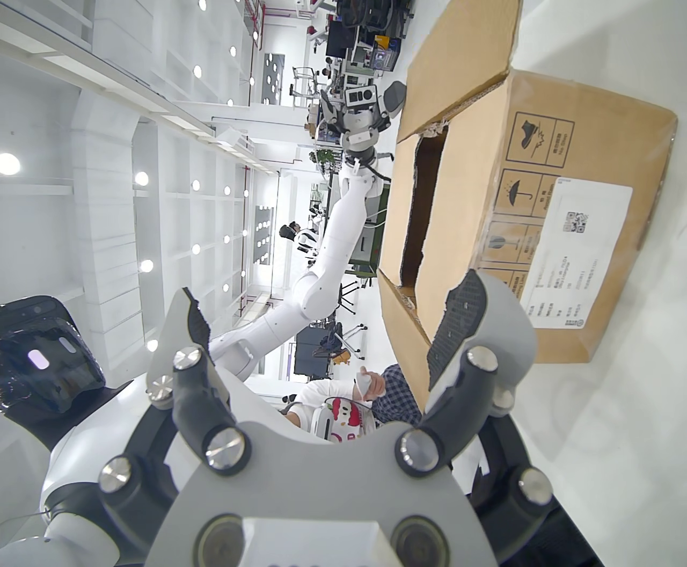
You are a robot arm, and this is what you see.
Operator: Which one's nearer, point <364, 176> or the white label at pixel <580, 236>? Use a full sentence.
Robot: Point <364, 176> and the white label at pixel <580, 236> differ in depth, and the closer of them is the white label at pixel <580, 236>.
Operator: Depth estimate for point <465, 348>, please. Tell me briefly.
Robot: Point <465, 348> lies at roughly 80 mm from the camera.
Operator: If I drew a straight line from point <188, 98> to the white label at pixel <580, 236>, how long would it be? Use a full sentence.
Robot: From point <188, 98> to the white label at pixel <580, 236> it is 6321 mm.
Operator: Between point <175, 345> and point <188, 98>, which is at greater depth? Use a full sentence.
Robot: Of the two, point <175, 345> and point <188, 98>, the farther is point <188, 98>.
